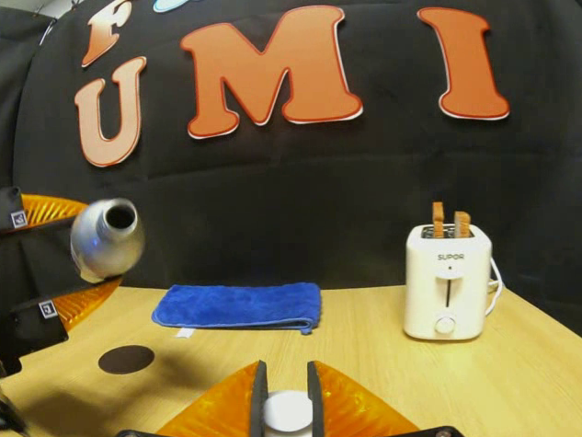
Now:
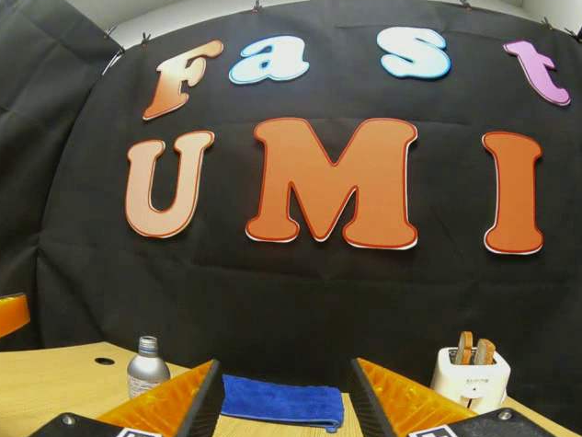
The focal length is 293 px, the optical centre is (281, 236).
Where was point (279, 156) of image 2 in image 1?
[207, 59]
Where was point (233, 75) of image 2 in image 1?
[157, 7]
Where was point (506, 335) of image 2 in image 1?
[486, 208]
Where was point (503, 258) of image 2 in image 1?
[466, 124]
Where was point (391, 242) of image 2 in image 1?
[334, 113]
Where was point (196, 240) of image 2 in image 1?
[147, 155]
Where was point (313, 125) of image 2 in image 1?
[236, 25]
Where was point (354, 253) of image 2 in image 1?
[299, 131]
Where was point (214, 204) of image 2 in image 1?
[157, 118]
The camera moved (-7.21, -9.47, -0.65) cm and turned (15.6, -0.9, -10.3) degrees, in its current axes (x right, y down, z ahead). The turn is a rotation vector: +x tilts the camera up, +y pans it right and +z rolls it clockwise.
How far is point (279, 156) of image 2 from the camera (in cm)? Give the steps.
Same point in image 1: (207, 59)
Lens distortion: too large to triangulate
Estimated depth ≈ 57.9 cm
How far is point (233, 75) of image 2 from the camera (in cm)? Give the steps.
Same point in image 1: (157, 7)
Lens distortion: too large to triangulate
Estimated depth ≈ 64.1 cm
